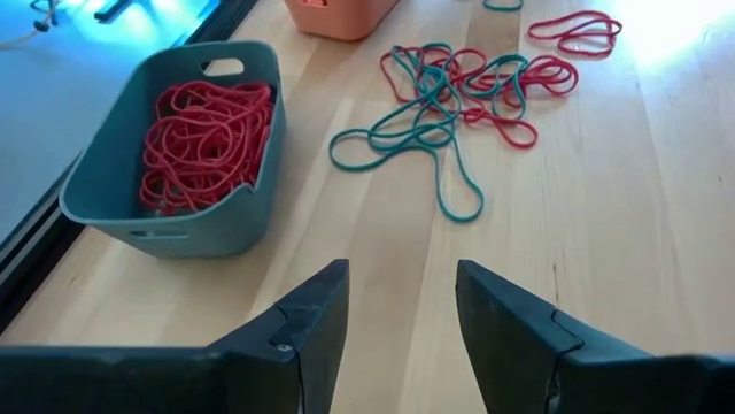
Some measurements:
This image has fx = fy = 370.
Operator: Euclidean distance, fingertips → the blue basket at column 221, row 230? Reply in plain English.
Robot: Right now, the blue basket at column 221, row 230 is 0.132 meters from the gripper tips.
Operator: Is the orange basket at column 338, row 18 found on the right side of the jaws from the camera's view? Reply YES or NO.
Robot: NO
Operator: What vertical correction in the tool frame aligns the tool tip with the orange basket at column 338, row 18? Reply in plain English.
Robot: In the gripper frame, the orange basket at column 338, row 18's up/down displacement from the approach line is 0.105 meters up.
